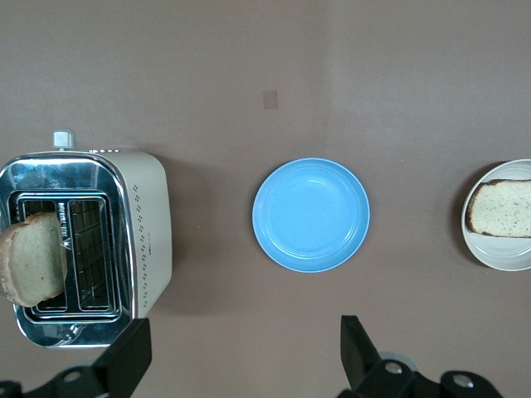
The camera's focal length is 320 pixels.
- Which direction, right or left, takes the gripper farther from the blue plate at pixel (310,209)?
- Left
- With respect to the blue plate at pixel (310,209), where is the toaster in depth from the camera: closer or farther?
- Closer
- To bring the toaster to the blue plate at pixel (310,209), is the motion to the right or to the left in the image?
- Right
